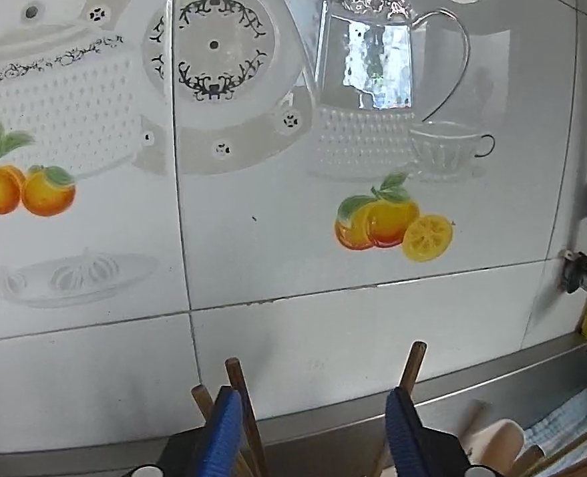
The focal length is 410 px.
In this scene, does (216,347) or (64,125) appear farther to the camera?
(216,347)

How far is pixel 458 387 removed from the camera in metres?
0.343

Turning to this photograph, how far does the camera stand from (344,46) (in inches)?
9.11

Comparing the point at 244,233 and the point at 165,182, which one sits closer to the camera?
the point at 165,182

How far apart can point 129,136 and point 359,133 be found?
0.138 metres

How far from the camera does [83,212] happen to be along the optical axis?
21.7cm

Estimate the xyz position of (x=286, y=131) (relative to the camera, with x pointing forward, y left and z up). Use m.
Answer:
(0.241, 0.004, 0.064)

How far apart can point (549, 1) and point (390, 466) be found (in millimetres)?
386

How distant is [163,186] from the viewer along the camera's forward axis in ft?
0.750

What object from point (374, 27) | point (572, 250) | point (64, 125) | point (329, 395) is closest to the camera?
point (64, 125)

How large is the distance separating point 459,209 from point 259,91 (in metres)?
0.174

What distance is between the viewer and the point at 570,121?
0.998ft

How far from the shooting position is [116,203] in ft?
0.731

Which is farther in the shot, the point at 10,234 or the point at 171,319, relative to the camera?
the point at 171,319

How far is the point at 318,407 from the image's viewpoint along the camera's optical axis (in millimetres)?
322

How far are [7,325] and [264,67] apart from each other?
0.752 ft

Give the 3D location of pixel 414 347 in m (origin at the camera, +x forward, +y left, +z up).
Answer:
(0.213, -0.066, -0.059)

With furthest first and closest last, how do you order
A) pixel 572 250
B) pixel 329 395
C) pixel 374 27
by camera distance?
pixel 572 250
pixel 329 395
pixel 374 27

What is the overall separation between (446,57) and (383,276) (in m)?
0.166

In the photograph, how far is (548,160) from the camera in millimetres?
310

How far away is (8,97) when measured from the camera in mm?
181

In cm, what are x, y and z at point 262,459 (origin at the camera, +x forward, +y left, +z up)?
(18.9, 1.7, -11.3)

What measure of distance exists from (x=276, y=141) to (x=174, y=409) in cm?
20.5
